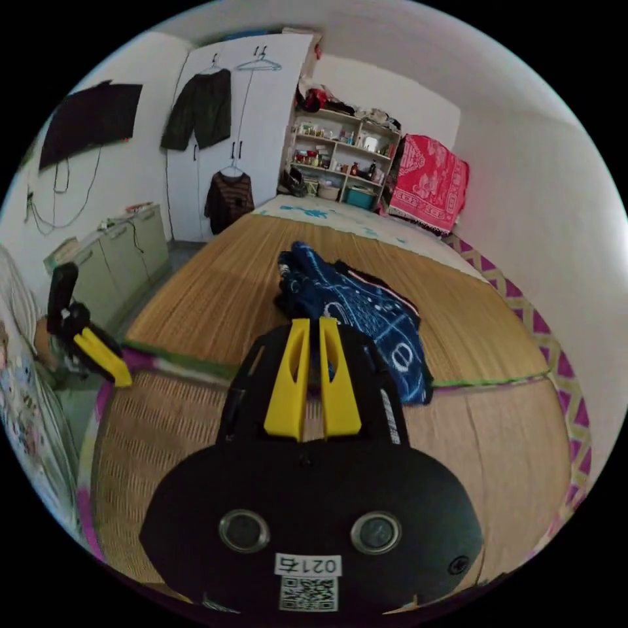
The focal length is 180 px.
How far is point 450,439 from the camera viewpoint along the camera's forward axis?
0.799 ft

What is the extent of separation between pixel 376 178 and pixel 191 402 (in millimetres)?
2551

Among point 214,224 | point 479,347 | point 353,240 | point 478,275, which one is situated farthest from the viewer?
point 214,224

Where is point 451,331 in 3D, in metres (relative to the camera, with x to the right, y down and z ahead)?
(0.425, 0.040, 0.485)

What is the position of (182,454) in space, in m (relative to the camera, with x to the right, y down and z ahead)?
(-0.175, 0.180, 0.167)

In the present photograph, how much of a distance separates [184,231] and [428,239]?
2894 mm

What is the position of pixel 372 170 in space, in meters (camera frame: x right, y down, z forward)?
(0.689, -1.761, 1.732)

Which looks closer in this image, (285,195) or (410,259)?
(410,259)

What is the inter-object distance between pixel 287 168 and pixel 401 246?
59.65 inches

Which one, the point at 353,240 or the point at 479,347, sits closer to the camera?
the point at 479,347

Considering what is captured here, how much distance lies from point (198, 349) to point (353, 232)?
995mm

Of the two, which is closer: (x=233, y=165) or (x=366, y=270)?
(x=366, y=270)

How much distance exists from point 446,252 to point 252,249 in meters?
1.675

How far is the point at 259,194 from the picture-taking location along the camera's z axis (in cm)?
159.5

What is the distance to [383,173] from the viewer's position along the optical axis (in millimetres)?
1726

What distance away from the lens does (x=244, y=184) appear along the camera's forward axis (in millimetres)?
1514

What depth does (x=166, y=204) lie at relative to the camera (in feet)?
5.189

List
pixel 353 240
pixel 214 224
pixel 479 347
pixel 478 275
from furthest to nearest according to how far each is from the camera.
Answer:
pixel 214 224
pixel 478 275
pixel 353 240
pixel 479 347

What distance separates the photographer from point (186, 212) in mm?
1721

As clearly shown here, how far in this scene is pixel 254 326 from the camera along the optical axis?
13.80 inches

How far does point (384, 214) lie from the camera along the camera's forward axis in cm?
185.2

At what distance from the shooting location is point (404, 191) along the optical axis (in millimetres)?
1629

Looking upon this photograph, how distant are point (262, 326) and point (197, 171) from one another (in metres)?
2.229
